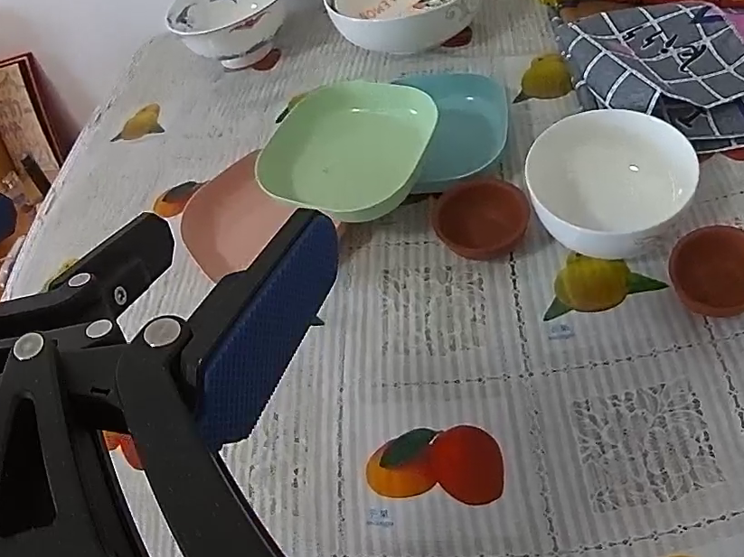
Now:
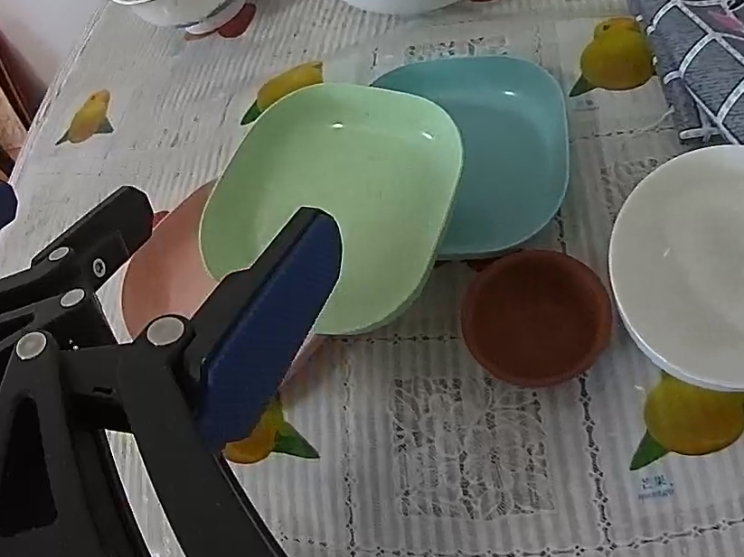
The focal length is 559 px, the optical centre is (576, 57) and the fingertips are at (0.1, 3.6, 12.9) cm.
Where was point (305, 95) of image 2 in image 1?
[328, 91]
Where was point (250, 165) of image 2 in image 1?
[292, 133]
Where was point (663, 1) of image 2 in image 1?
[575, 35]
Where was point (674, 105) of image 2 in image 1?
[582, 102]
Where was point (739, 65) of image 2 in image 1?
[620, 67]
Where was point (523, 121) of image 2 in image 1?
[478, 115]
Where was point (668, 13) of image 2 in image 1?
[578, 42]
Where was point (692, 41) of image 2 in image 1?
[591, 57]
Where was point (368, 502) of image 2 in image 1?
[357, 351]
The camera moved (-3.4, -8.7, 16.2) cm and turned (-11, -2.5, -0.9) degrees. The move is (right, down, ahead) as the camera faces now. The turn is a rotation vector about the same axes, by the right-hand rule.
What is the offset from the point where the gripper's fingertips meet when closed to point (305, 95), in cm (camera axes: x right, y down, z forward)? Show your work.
In image 1: (328, 91)
Lens distortion: significant, but it mostly cancels in the depth
Corrected for the turn = (328, 91) rotated by (11, 2.5, 0.9) degrees = (355, -20)
Parallax in y = -20 - 95 = -115 px
Pixels from centre = -20 - 57 = -77 px
Depth = (focal length * move down - pixels from centre * move ahead) / parallax = (559 * (-8.7) - (-77) * 16.2) / (-115) = (-4863.3 - (-1247.4)) / (-115) = -3615.9 / (-115) = 31.4 cm
Right of the camera ≈ -16.7 cm
Down from the camera ≈ 2.3 cm
Offset = (right, down, depth) - fingertips = (-16.7, 2.3, 31.4) - (0.1, 3.6, 12.9) = (-16.8, -1.3, 18.5) cm
Between the fingers? no
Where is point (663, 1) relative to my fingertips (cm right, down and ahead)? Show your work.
In image 1: (575, 35)
Lens distortion: small
Corrected for the turn = (575, 35) rotated by (11, 2.5, 0.9) degrees = (601, -75)
Parallax in y = -75 - 1 = -76 px
Pixels from centre = -75 - 57 = -132 px
Depth = (focal length * move down - pixels from centre * move ahead) / parallax = (559 * (-8.7) - (-132) * 16.2) / (-76) = (-4863.3 - (-2138.4)) / (-76) = -2724.9 / (-76) = 35.9 cm
Right of the camera = (x - centre x) * depth / focal length = (663 - 576) * 35.9 / 559 = 5.6 cm
Down from the camera = (y - centre y) * depth / focal length = (1 - 57) * 35.9 / 559 = -3.6 cm
Offset = (right, down, depth) - fingertips = (5.6, -3.6, 35.9) - (0.1, 3.6, 12.9) = (5.5, -7.2, 23.0) cm
Between the fingers? no
